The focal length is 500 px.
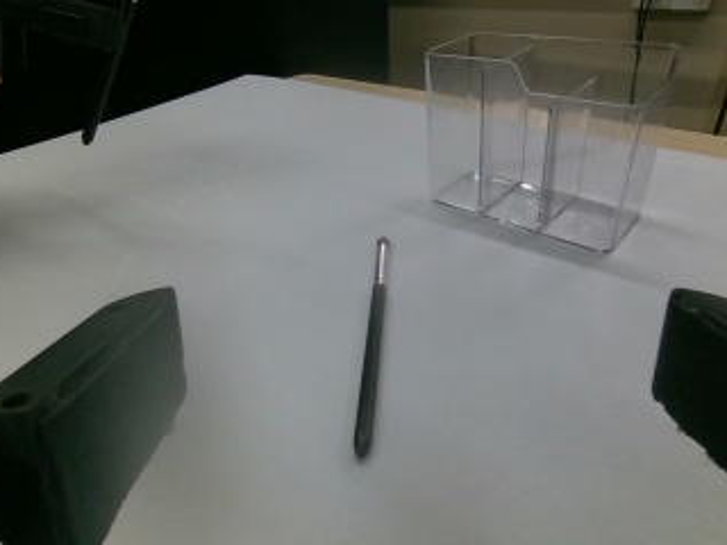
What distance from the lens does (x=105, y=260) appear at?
1.089 ft

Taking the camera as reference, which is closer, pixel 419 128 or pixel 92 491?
pixel 92 491

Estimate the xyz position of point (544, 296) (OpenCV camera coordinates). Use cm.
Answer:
(9.5, 1.3, 25.6)

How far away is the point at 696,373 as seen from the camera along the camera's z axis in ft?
0.265

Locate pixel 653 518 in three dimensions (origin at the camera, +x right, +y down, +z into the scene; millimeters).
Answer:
(96, 82, 160)

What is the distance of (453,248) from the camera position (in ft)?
0.990

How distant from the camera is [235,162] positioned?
1.472ft

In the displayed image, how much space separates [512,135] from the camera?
0.278 m

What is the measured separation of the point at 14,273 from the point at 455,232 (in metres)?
0.292

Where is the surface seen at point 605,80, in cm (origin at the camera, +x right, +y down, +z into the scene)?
(14.0, -11.1, 28.1)

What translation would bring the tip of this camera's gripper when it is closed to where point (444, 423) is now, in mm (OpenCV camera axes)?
(22, 55, 87)

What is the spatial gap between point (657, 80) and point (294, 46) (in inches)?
46.57

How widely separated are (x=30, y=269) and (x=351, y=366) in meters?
0.244

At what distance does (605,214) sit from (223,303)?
21.7 centimetres

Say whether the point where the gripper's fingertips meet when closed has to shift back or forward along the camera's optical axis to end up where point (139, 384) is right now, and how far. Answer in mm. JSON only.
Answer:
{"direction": "back", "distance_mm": 38}

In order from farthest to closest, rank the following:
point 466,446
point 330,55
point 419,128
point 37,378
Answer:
point 330,55, point 419,128, point 466,446, point 37,378

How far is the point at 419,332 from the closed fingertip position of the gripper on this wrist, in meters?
0.135

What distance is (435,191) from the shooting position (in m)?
0.344

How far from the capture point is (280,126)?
1.696 ft

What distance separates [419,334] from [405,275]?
5.0 centimetres

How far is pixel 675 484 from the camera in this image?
0.552ft

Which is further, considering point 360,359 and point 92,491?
point 360,359

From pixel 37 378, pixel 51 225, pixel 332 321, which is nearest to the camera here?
pixel 37 378

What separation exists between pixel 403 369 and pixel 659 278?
14.8cm

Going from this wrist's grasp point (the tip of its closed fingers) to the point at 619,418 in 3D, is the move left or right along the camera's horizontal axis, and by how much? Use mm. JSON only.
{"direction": "right", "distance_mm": 89}

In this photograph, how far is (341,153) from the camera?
44.0 cm

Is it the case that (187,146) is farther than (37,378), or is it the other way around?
(187,146)
